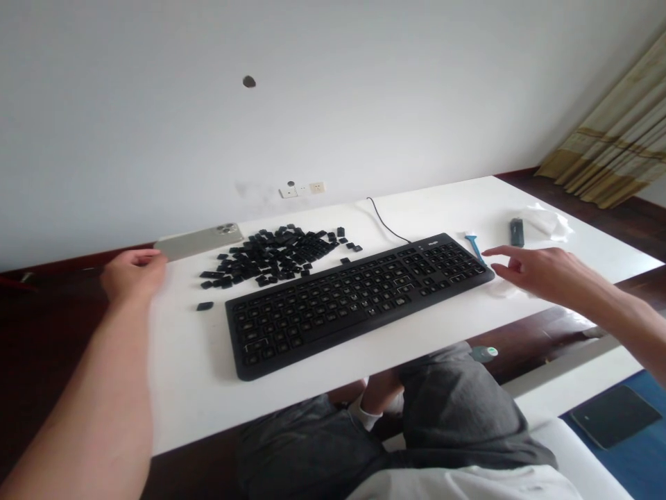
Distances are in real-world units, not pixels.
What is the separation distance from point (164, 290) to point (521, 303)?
1.955 feet

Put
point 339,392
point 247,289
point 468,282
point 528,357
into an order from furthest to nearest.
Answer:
point 528,357 > point 339,392 > point 247,289 > point 468,282

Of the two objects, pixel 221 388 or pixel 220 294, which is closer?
pixel 221 388

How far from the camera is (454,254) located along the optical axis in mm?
373

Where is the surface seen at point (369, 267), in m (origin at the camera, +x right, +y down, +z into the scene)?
(0.066, 0.040, 0.377)

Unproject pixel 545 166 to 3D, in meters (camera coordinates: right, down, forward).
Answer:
(1.817, -0.942, 1.590)

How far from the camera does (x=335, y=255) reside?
0.424m

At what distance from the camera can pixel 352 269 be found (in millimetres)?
379

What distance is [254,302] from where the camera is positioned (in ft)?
1.166

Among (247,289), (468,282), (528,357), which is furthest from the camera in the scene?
(528,357)

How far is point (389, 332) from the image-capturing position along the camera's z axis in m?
0.296

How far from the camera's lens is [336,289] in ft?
1.165

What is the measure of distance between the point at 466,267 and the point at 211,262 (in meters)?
0.476

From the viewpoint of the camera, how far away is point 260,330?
0.326 meters

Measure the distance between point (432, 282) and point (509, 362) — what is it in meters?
0.917

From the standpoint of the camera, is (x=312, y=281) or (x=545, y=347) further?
(x=545, y=347)

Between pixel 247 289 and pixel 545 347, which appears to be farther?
pixel 545 347

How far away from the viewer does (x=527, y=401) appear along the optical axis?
42.7 cm

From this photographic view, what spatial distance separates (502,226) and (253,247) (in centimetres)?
53.7

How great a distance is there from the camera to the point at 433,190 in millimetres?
582

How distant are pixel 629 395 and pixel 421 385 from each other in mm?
505

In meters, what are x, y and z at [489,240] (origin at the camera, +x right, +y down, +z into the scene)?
(0.321, -0.025, 0.398)

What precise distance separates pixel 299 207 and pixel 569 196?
2.200 metres
